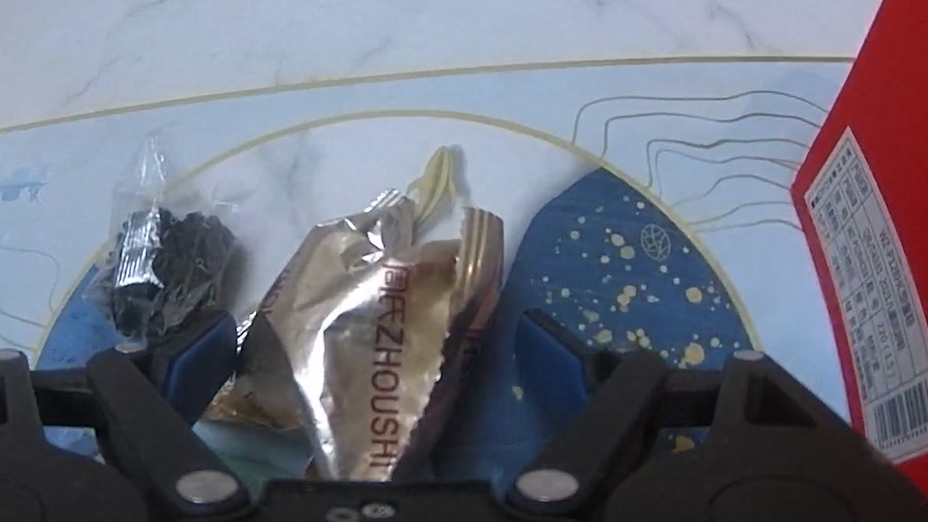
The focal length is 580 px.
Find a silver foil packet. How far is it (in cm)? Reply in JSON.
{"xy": [364, 340], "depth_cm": 11.1}
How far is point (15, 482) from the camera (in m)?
0.049
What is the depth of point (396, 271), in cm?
11.8
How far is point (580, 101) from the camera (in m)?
0.214
